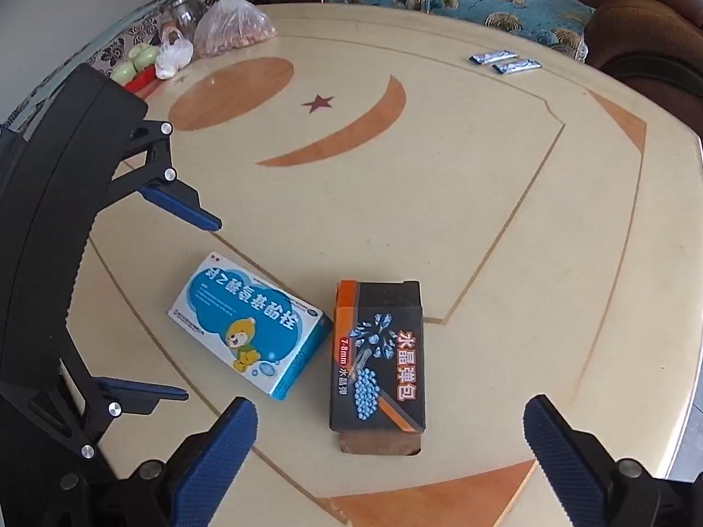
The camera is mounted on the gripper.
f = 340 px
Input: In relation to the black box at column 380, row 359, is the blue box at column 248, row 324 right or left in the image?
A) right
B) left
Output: B)
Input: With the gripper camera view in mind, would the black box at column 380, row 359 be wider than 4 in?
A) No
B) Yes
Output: A)
